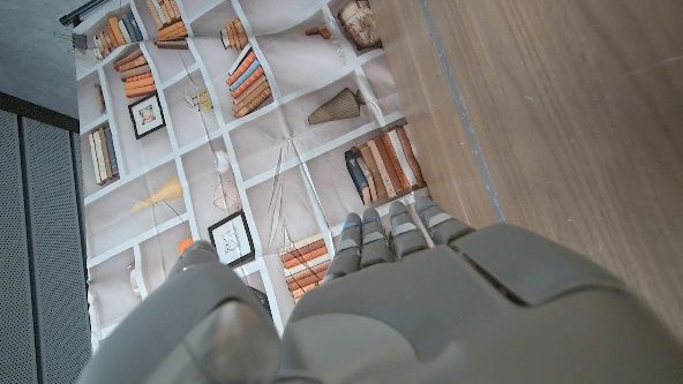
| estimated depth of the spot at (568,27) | 15 centimetres |
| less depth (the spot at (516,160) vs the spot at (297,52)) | the spot at (516,160) |
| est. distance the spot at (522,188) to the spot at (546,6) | 13 centimetres |
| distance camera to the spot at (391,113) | 59 centimetres |
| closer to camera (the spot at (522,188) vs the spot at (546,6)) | the spot at (546,6) |
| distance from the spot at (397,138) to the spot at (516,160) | 36 centimetres |
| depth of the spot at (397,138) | 57 centimetres |
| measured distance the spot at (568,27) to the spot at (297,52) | 60 centimetres |
